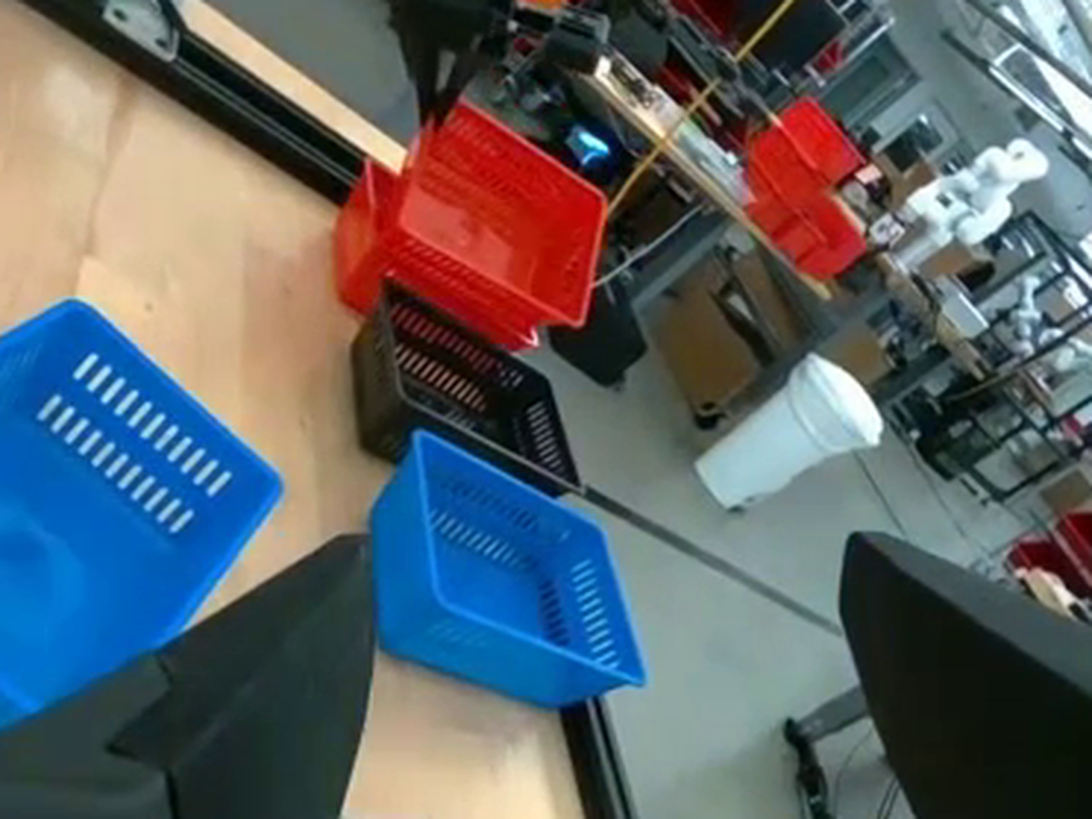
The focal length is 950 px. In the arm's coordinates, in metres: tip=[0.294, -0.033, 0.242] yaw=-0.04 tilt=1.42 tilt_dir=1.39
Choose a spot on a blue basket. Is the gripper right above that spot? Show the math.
Blue basket: at (16, 521)
Where the gripper would land: below the picture
Gap right in the picture ~ -0.045 m
Gap up in the picture ~ 0.195 m
Picture right, in the arm's axes = (cos(yaw), sin(yaw)) = (cos(-0.04), sin(-0.04)) = (0.999, -0.040)
Picture up, in the arm's axes = (-sin(yaw), cos(yaw)) = (0.040, 0.999)
Move = gap right * picture right + gap up * picture up = -0.045 * (0.999, -0.040) + 0.195 * (0.040, 0.999) = (-0.037, 0.197) m
Target = tip + move = (0.294, -0.033) + (-0.037, 0.197) = (0.257, 0.164) m
Distance to move = sqrt((-0.037)**2 + 0.197**2) = 0.200 m
Lined up (within 0.02 m)? 0.200 >= 0.02, so no
